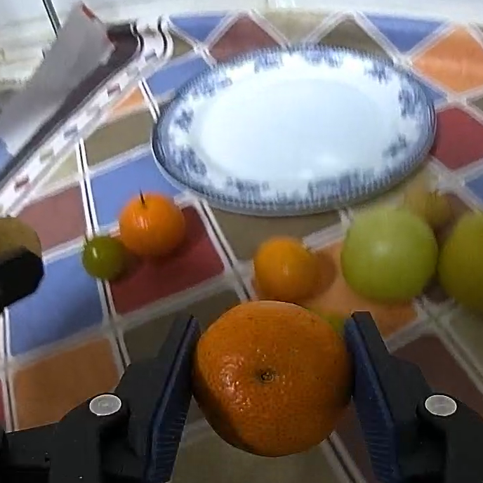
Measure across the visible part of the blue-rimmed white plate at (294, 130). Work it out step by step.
Physical span: about 21.5 cm
Edge pixels: (152, 144), (434, 117)
Span in pixels = sqrt((434 - 152)^2 + (144 - 117)^2) = 283 px
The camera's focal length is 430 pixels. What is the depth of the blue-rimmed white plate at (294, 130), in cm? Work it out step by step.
Depth = focal length * physical span / span in pixels = 430 * 21.5 / 283 = 32.7 cm
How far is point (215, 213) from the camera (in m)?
0.279
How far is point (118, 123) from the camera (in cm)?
37.9
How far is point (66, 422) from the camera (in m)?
0.069
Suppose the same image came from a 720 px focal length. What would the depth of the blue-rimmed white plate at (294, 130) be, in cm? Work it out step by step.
Depth = focal length * physical span / span in pixels = 720 * 21.5 / 283 = 54.7 cm
